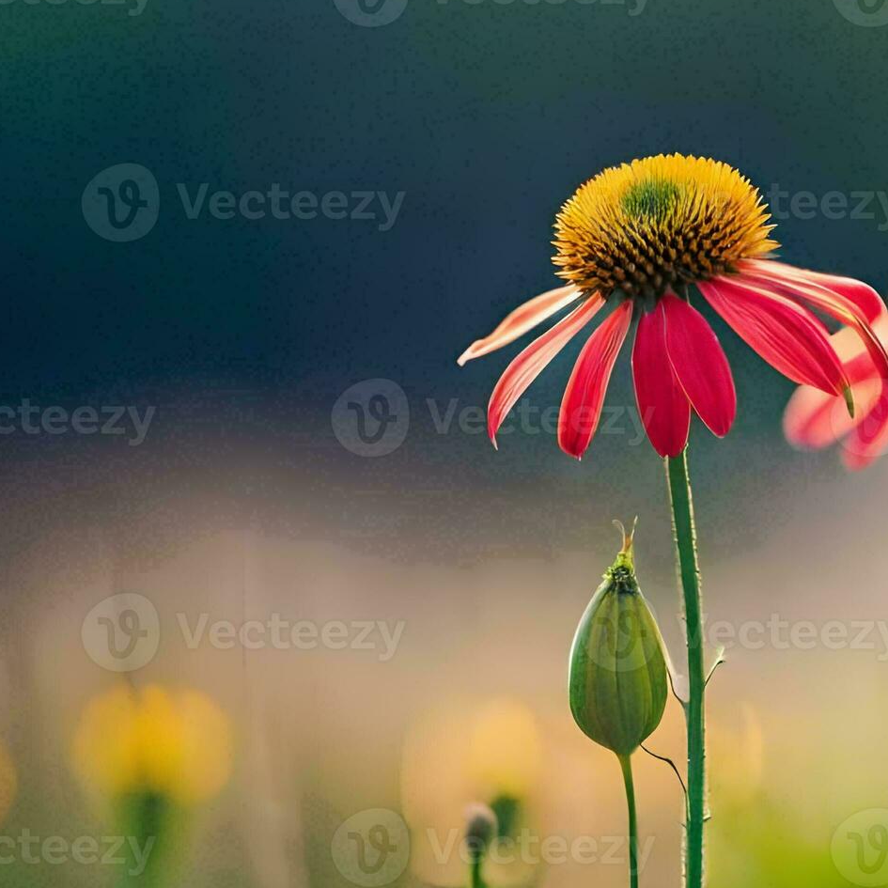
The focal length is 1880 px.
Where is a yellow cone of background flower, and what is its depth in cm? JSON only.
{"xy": [153, 743], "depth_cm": 39.1}
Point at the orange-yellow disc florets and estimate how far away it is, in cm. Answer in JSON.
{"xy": [658, 225], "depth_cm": 32.7}
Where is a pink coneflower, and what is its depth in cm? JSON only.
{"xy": [655, 283], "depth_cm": 32.7}
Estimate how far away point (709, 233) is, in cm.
33.1
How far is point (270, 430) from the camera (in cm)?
58.3
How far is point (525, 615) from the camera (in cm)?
50.4
